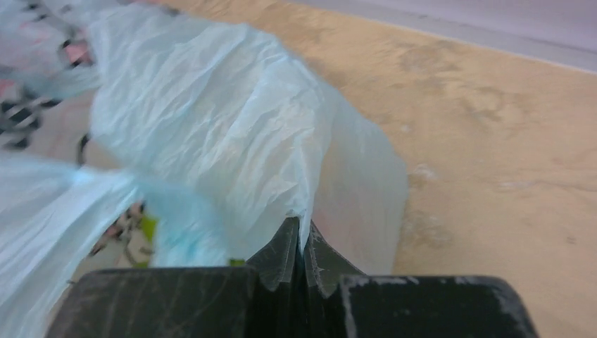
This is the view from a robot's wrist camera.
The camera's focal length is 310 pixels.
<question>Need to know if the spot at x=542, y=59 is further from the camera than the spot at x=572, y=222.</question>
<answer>yep</answer>
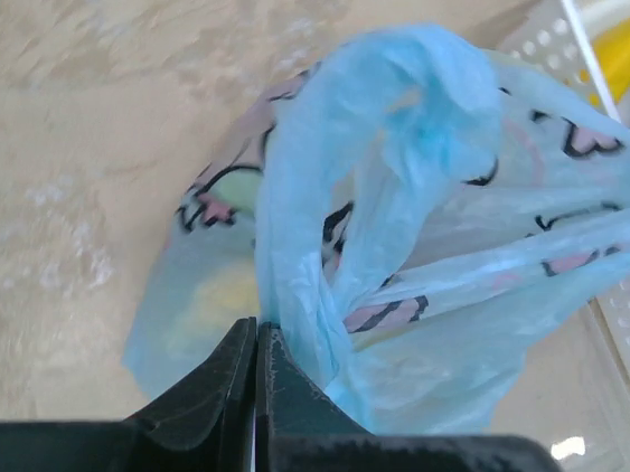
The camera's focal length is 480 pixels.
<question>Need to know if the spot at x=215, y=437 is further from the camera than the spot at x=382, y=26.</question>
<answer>nope</answer>
